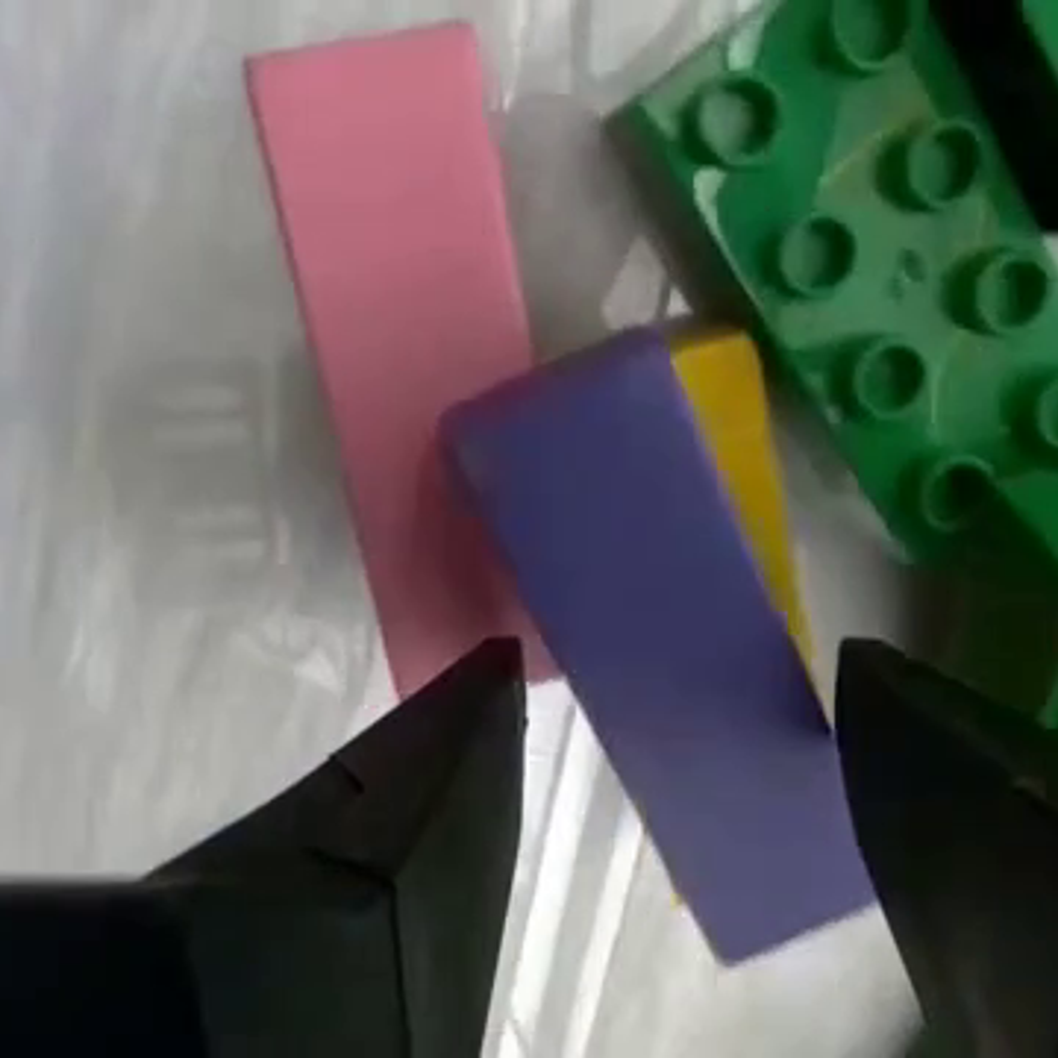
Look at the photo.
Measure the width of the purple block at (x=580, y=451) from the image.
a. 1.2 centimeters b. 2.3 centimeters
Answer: b.
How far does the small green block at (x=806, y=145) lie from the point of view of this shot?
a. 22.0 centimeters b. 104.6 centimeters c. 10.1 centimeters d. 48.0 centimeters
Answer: c.
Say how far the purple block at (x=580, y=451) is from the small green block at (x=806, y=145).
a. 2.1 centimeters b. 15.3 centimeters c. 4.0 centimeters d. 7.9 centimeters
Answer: c.
